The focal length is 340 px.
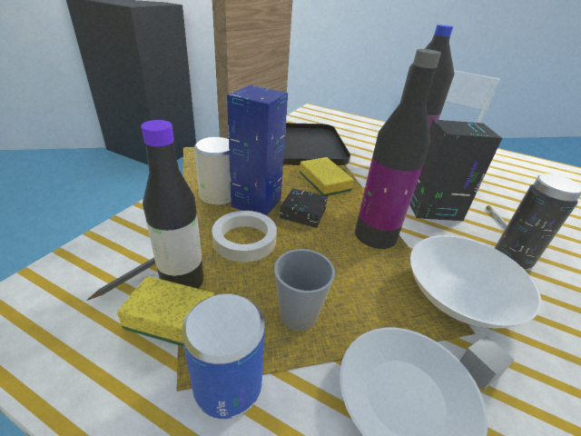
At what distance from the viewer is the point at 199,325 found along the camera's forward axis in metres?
0.299

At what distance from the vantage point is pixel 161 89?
2351 mm

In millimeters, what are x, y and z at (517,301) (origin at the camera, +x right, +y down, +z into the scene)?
(317, 116, 468)

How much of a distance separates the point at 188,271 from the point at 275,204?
25.4cm

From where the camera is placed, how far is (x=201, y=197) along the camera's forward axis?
638 mm

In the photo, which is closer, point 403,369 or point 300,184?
point 403,369

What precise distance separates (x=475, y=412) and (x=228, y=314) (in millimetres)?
276

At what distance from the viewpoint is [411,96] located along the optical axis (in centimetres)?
44.8

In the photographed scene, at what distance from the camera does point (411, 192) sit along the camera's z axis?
51.7 centimetres

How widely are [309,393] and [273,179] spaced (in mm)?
355

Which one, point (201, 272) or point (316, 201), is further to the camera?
point (316, 201)

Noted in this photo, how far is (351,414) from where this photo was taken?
0.333 metres

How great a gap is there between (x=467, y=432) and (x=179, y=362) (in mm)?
312

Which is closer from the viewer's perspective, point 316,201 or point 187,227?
point 187,227

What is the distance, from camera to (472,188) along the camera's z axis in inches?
24.34

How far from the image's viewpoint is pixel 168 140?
0.350 meters

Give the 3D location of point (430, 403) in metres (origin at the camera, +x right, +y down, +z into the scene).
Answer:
(0.153, 0.203, 0.366)
